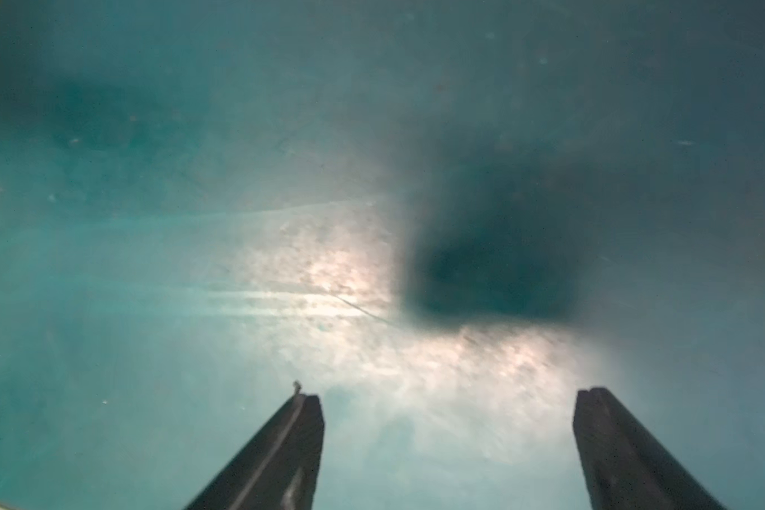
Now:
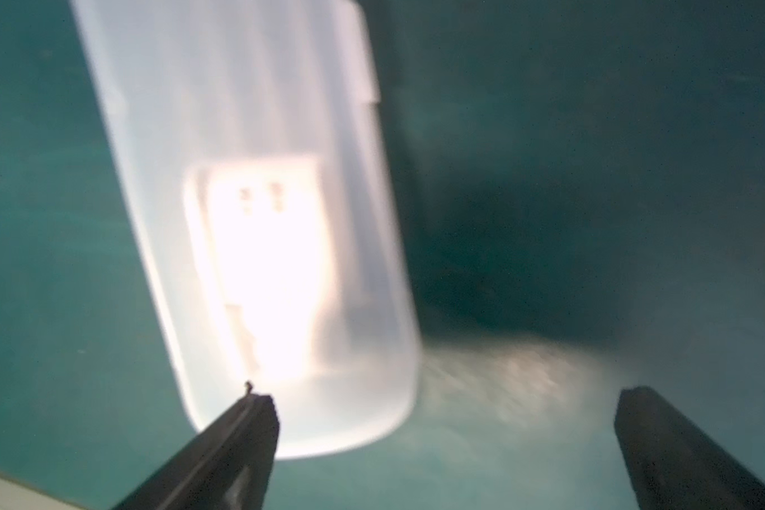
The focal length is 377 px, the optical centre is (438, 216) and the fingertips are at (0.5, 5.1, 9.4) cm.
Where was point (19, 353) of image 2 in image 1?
[50, 404]
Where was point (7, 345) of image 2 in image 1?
[40, 397]
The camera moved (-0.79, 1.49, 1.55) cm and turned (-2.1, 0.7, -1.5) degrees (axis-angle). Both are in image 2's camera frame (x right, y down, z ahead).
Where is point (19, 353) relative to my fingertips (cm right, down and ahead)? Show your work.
Match in image 1: (50, 404)
Lens distortion: small, but non-square pixels can throw off triangulation
Estimated depth ~ 13.7 cm
Right of the camera ~ -15.3 cm
Down from the camera ~ 4.7 cm
From the fingertips = (right, down, depth) - fingertips = (-15.3, 4.7, 13.7) - (0.5, 5.1, 9.4) = (-15.8, -0.4, 4.3) cm
Between the fingers? no
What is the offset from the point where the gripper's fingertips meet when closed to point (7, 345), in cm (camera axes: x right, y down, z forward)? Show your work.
Match in image 1: (40, 397)
Lens distortion: small, but non-square pixels can throw off triangulation
Estimated depth ~ 13.7 cm
Right of the camera ~ -15.7 cm
Down from the camera ~ 4.4 cm
From the fingertips = (right, down, depth) - fingertips = (-15.7, 4.4, 13.7) - (0.5, 5.1, 9.4) = (-16.2, -0.7, 4.3) cm
Between the fingers? no
